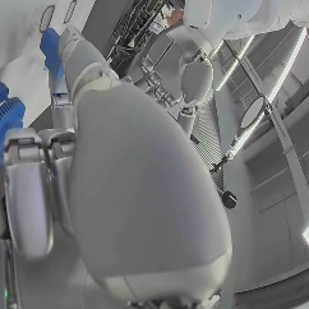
[INFO] pixel (124, 8)-pixel (136, 37) closer to camera: pixel (124, 8)
[INFO] line length pixel (51, 18) to pixel (64, 7) (meters): 0.02
[INFO] camera range to pixel (51, 18) (meters): 0.11
[INFO] depth reading for pixel (160, 67) (meters): 0.26
[INFO] distance camera to pixel (64, 7) (meters): 0.12
[INFO] estimated depth of pixel (31, 37) (meters): 0.10
[INFO] pixel (124, 8) → pixel (136, 37) length (meters): 0.25
[INFO] pixel (160, 67)–pixel (154, 65) distance (meters): 0.01
